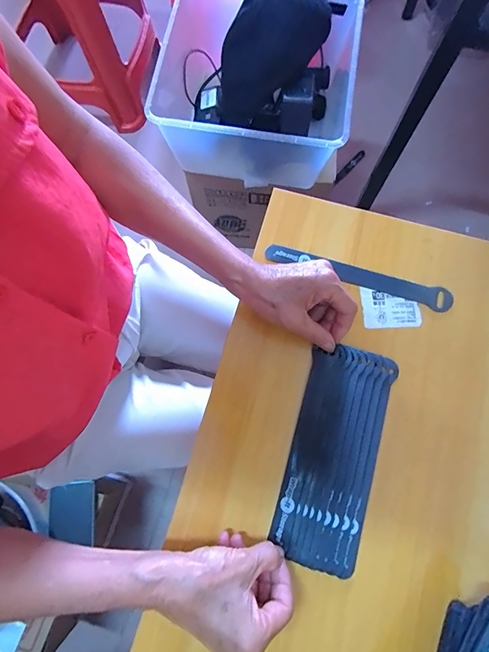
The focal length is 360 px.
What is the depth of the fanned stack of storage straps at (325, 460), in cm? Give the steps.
Endpoints: (360, 349), (307, 568)
True size ≈ 21.2 cm
Size in the image = √((360 - 307)² + (568 - 349)²) = 225 px
Distance from the camera = focal length × true size / size in the image = 360 × 21.2 / 225 = 33.9 cm
